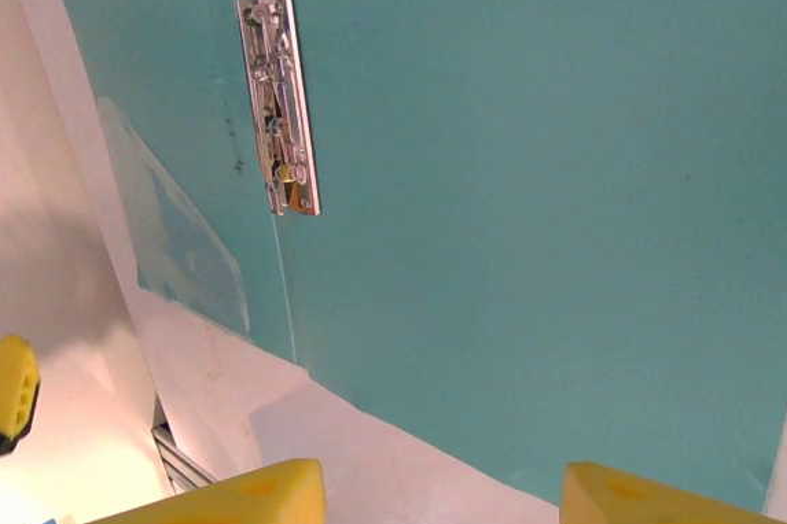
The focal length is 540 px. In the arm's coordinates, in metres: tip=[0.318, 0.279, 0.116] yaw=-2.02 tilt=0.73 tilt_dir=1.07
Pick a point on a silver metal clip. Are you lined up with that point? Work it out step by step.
Silver metal clip: at (278, 96)
Where the gripper would land if lowered vertically: (664, 300)
Offset right in the picture ≈ -0.188 m
Offset up in the picture ≈ 0.047 m
Picture right, in the arm's axes = (cos(yaw), sin(yaw)) = (cos(-2.02), sin(-2.02)) = (-0.434, -0.901)
Picture up, in the arm's axes = (-sin(yaw), cos(yaw)) = (0.901, -0.434)
Move = offset right · picture right + offset up · picture up = -0.188 · (-0.434, -0.901) + 0.047 · (0.901, -0.434) = (0.124, 0.149) m
Target = tip + move = (0.318, 0.279) + (0.124, 0.149) = (0.442, 0.428) m
Length of the move = √(0.124² + 0.149²) = 0.194 m
Lined up (within 0.02 m)? 0.194 ≥ 0.02, so no
